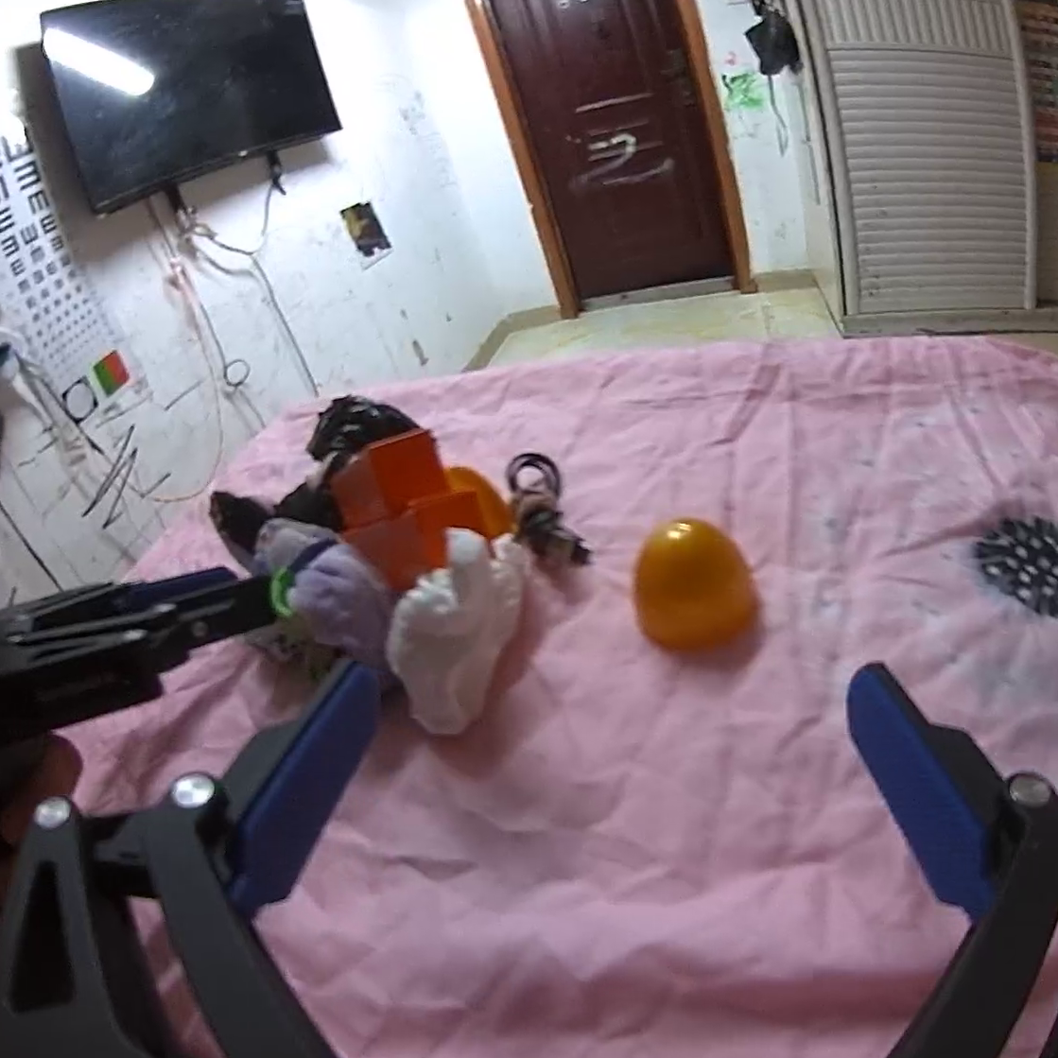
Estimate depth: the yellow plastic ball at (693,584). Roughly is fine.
about 7 inches
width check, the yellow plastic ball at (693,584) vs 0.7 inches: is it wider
yep
